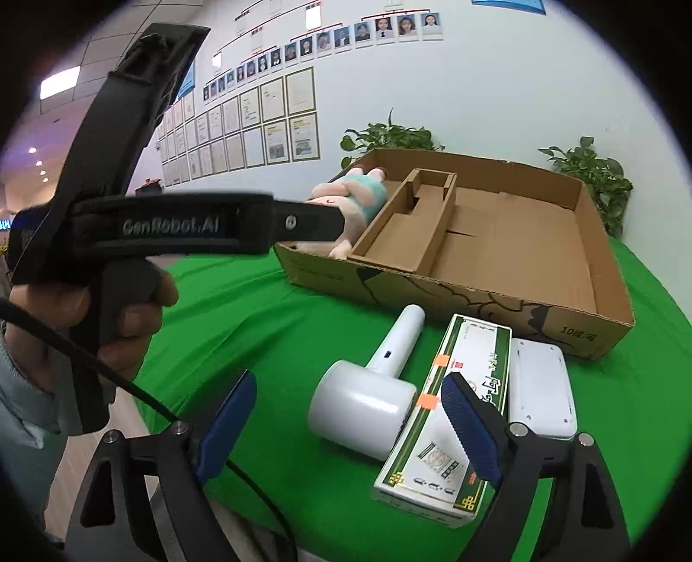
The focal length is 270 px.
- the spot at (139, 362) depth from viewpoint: 0.105m
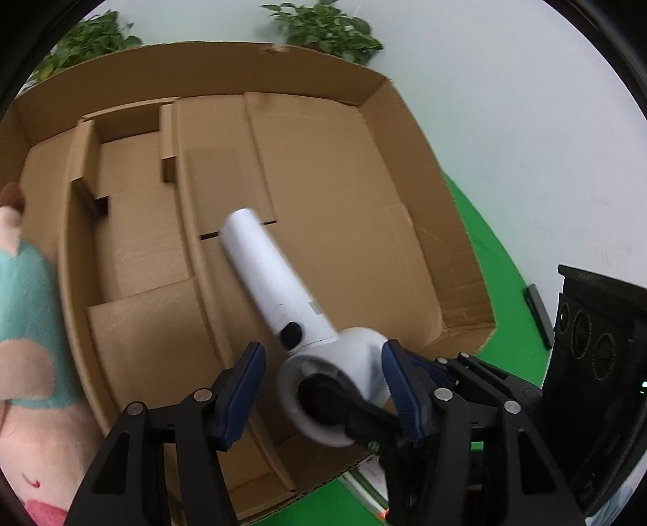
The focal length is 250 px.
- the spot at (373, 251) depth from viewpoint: 0.242m
